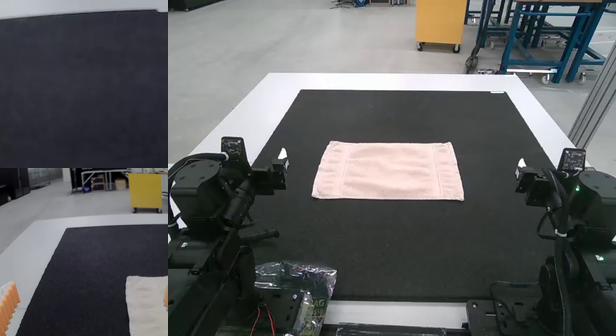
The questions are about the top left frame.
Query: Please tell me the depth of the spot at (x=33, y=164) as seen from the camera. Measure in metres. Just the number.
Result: 0.448
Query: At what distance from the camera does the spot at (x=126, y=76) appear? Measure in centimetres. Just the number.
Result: 62.6
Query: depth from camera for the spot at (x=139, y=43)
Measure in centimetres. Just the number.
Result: 74.3
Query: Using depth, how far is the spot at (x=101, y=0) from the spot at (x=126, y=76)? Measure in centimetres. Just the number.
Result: 43.7
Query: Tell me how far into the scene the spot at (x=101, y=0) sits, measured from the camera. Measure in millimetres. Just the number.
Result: 1021
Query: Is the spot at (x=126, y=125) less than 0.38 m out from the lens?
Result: no
